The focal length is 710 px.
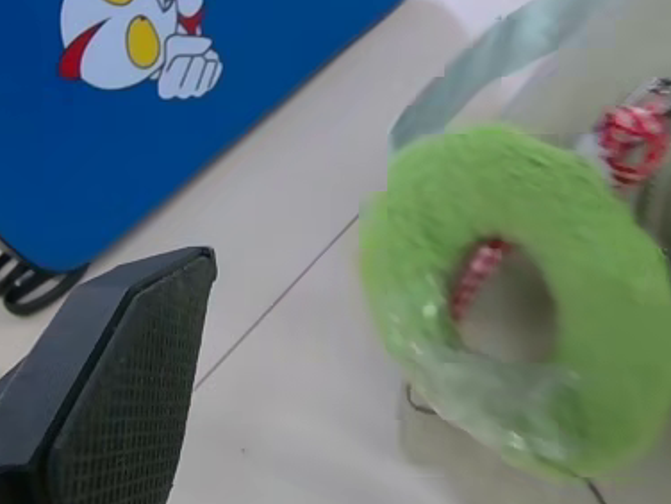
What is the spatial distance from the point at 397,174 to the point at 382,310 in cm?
3.0

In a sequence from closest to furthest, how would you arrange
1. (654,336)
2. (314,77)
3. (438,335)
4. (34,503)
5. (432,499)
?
(34,503) → (654,336) → (438,335) → (432,499) → (314,77)

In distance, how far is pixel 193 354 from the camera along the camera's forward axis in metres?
0.094

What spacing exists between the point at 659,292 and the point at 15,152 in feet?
1.048

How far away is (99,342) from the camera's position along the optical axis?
0.237 ft

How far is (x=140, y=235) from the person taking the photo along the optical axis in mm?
419

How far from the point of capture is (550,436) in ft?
0.405

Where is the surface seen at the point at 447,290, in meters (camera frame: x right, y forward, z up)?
(0.022, 0.138, -0.007)

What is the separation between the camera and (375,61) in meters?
0.476

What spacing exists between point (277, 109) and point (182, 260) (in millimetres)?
384

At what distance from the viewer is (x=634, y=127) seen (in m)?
0.120

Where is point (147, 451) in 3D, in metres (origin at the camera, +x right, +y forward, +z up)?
(-0.020, 0.077, -0.021)

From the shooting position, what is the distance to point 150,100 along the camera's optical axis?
0.389 meters

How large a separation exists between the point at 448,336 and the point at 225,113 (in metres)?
0.319

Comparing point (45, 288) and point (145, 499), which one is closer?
point (145, 499)

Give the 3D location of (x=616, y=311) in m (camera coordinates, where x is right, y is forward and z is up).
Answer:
(0.046, 0.113, -0.010)

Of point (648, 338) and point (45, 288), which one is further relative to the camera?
point (45, 288)

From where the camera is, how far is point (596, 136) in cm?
12.4

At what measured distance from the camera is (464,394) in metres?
0.134

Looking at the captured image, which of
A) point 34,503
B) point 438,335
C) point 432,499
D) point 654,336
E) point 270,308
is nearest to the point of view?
point 34,503

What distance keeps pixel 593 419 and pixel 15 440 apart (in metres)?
0.091

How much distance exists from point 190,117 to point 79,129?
67 millimetres

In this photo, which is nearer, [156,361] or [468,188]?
[156,361]
